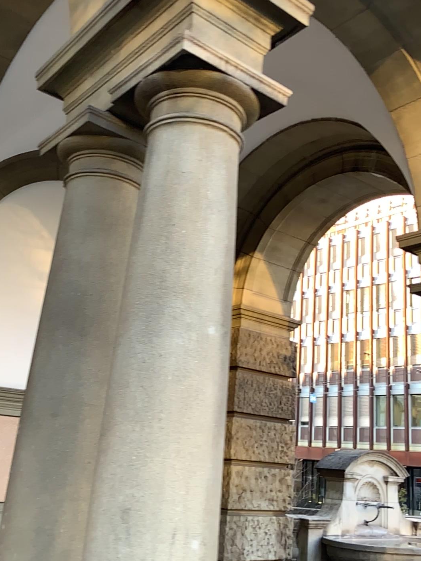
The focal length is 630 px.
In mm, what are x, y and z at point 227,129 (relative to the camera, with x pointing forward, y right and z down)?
(2316, 64, -555)

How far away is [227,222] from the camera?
7.32ft

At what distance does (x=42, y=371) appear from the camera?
2.54 m

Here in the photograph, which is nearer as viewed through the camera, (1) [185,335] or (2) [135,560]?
(2) [135,560]

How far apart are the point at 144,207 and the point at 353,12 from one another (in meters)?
2.91

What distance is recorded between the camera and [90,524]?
6.34ft

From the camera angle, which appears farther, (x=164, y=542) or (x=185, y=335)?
(x=185, y=335)

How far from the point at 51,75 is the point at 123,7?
2.03 feet

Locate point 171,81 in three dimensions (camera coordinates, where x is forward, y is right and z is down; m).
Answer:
(2.27, -0.14, -0.72)

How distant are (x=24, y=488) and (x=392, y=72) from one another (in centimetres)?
396

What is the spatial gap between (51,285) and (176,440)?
1050 millimetres

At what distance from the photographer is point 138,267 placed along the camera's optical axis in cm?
212

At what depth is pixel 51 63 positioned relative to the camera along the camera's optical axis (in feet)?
10.1

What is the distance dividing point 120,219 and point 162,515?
1.30 metres

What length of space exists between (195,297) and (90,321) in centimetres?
70

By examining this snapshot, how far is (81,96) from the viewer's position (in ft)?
9.65

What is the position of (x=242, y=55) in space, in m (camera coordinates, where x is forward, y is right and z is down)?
(2.40, 0.12, -0.86)

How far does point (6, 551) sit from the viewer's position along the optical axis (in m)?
2.37

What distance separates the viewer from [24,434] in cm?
248

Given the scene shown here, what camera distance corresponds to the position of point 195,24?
229 centimetres
